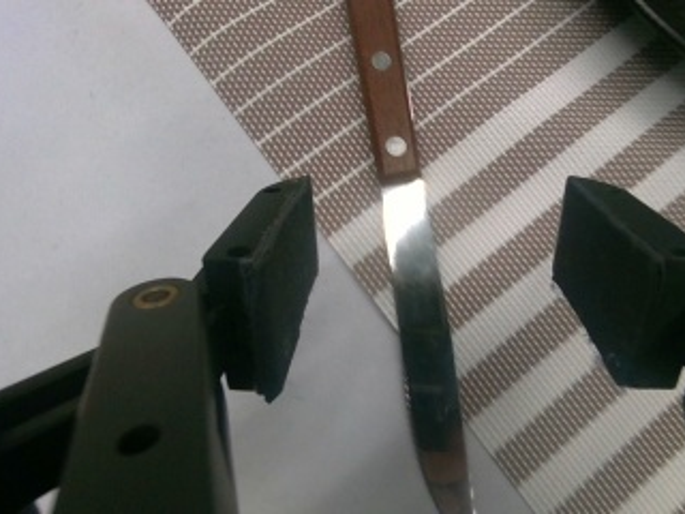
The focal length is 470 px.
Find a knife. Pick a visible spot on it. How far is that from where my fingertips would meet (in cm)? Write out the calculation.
Where the fingertips would meet: at (427, 237), depth ≈ 10.8 cm
Knife: at (427, 348), depth ≈ 13.5 cm
Ahead = object depth - fingertip depth = 13.5 - 10.8 = 2.7 cm
Right of the fingertips ≈ 0.1 cm
Down from the fingertips ≈ 3.1 cm
Straight-line distance = √(ahead² + right² + down²) = √(2.7² + 0.1² + 3.1²) = 4.1 cm
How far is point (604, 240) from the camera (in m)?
0.090
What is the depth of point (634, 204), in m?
0.093
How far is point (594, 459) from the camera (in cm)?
13.4
